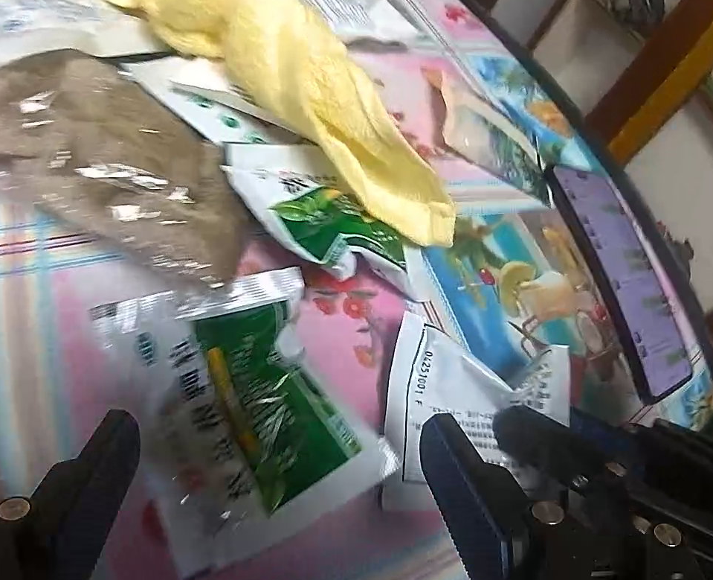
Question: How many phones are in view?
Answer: One phone.

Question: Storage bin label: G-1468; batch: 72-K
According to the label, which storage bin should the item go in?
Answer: The item should go in storage bin G-1468.

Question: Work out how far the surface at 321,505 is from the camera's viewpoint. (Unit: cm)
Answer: Somewhere near 11.7 cm.

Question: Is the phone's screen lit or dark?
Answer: The phone's screen is lit.

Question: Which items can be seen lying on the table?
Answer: Green-and-white packets, a yellow cloth, something brown in clear plastic, and a phone lie on the table.

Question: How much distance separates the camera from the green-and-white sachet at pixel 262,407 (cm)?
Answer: Depth: 12.9 cm.

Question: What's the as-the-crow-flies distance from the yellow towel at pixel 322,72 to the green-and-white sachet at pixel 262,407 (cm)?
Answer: Around 11.9 cm.

